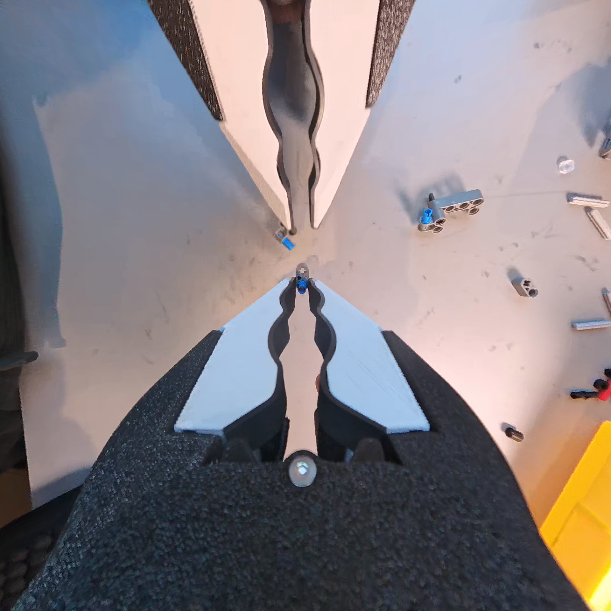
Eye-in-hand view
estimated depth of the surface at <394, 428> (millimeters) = 63
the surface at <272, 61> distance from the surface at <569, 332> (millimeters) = 277
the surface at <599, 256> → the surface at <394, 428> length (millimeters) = 223
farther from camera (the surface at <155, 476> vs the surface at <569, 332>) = surface at <569, 332>
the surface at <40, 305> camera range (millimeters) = 191
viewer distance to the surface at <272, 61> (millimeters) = 167
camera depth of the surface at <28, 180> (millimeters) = 180
